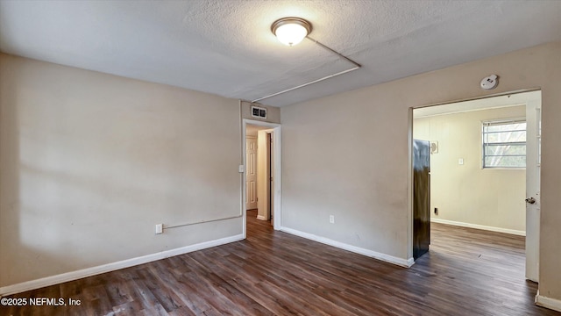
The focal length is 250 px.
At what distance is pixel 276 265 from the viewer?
331cm

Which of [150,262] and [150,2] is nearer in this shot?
[150,2]

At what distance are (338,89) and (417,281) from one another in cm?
271

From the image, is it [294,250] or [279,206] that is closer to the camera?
[294,250]

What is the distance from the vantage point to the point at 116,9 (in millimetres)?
1806

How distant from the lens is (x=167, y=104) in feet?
11.9

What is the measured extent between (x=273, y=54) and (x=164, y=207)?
2.57 m

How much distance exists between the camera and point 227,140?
4.29 metres

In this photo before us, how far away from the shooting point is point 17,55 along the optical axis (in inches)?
103

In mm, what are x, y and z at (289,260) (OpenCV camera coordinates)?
(127, 1411, 3484)

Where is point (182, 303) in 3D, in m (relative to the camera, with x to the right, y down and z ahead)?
(-0.94, 1.40, 2.44)

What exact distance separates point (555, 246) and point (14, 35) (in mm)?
5186

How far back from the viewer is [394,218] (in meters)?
3.39

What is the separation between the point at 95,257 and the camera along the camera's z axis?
10.0ft

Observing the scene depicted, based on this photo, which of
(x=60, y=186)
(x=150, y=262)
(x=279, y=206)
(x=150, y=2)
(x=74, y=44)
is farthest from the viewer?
(x=279, y=206)

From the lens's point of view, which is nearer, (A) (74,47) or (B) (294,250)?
(A) (74,47)

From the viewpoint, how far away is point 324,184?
168 inches

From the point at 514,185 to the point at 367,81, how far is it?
378cm

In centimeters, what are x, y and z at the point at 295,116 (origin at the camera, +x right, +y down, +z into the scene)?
(29, -79, 478)

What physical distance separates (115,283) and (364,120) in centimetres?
375

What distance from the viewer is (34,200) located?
270 cm

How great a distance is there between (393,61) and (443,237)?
3.49 metres

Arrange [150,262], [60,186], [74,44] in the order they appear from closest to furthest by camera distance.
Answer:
[74,44] → [60,186] → [150,262]
